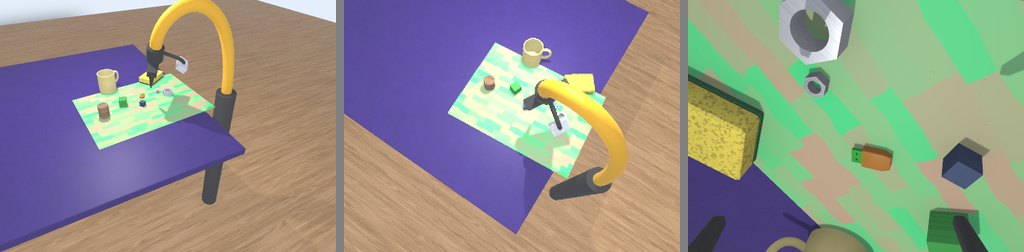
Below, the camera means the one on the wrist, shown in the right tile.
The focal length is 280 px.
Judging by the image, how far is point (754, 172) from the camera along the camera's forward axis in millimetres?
309

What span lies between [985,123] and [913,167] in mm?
69

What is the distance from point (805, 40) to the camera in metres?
0.18

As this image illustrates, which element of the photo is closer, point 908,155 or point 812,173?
point 908,155

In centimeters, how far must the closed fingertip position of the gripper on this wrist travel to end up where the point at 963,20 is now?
12.4

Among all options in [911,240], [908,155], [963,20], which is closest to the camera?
[963,20]

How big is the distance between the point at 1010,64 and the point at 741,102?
0.20 metres

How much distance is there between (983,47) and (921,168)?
0.350 ft

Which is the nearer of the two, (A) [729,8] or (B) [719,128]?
(A) [729,8]

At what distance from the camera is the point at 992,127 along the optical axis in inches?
7.43

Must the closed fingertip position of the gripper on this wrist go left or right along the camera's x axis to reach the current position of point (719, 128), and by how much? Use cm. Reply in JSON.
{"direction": "left", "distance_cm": 10.3}

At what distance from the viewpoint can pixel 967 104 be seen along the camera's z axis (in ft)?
0.60

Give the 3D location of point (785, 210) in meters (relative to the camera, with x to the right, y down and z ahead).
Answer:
(-0.084, 0.102, 0.338)

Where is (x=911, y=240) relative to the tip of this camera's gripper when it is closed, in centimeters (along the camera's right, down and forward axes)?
(6.6, 7.7, 16.7)

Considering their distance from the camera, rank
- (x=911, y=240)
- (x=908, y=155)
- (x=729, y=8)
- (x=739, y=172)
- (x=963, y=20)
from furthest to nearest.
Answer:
(x=911, y=240), (x=739, y=172), (x=908, y=155), (x=729, y=8), (x=963, y=20)

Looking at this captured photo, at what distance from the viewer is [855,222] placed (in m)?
0.30

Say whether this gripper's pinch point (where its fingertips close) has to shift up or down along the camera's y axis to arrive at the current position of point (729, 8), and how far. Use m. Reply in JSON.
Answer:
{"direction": "up", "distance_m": 0.123}

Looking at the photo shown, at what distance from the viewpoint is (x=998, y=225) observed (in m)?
0.24

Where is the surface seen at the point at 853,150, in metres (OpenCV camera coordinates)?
(-0.002, 0.020, 0.231)

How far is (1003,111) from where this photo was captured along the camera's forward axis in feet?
0.59

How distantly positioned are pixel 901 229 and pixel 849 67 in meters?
0.18

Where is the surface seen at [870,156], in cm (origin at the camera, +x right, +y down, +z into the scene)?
(1.2, 2.5, 22.8)

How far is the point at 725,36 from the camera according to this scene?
0.21m

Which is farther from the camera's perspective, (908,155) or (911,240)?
(911,240)

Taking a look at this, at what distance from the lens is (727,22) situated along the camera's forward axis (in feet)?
0.66

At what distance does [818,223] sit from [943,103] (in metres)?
0.22
